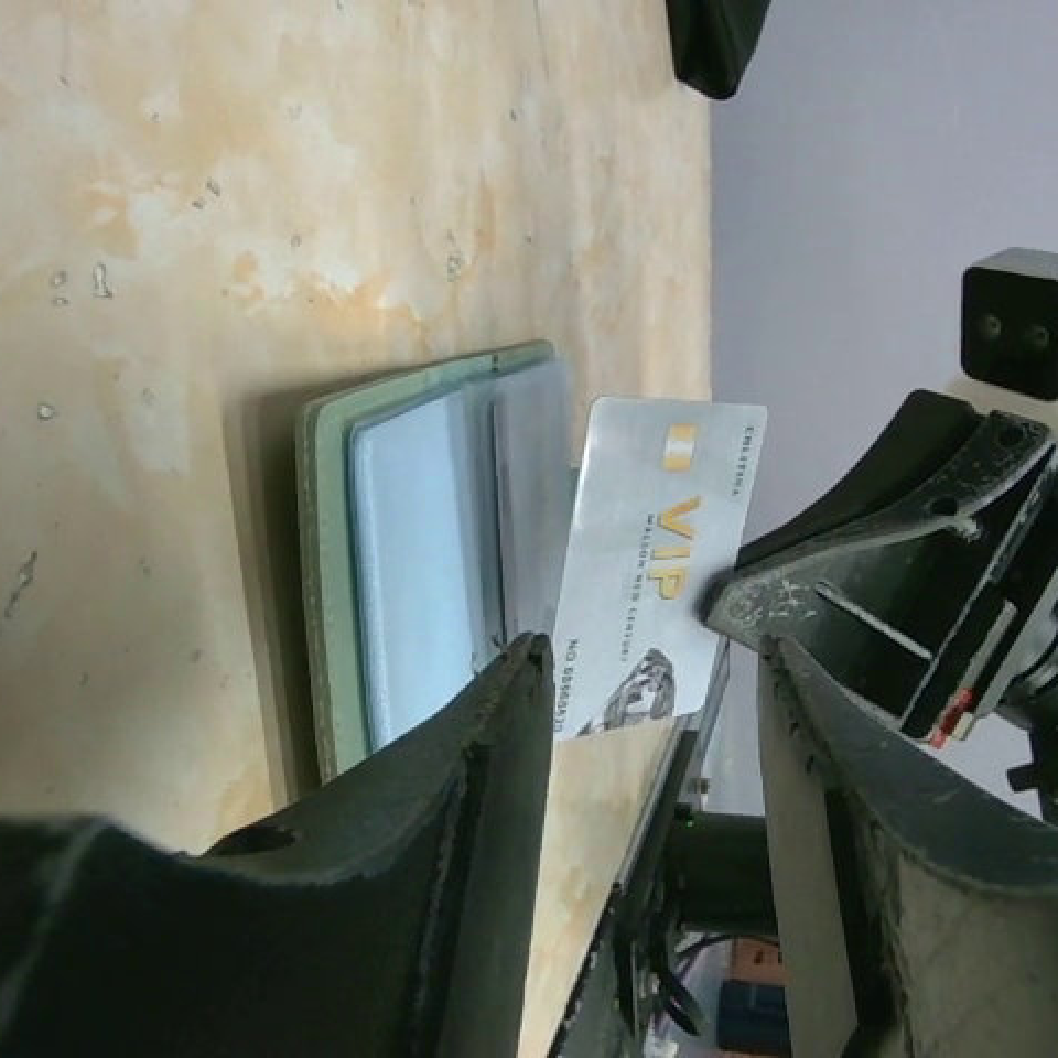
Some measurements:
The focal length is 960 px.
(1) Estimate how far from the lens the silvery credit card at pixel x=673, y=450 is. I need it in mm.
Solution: 225 mm
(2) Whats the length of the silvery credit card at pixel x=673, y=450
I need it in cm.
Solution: 8.5 cm
